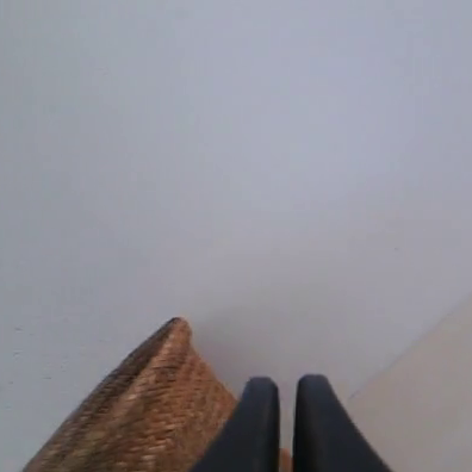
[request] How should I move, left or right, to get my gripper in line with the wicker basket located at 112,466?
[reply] left
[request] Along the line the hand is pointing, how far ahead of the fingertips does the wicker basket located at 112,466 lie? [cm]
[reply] approx. 25.7 centimeters
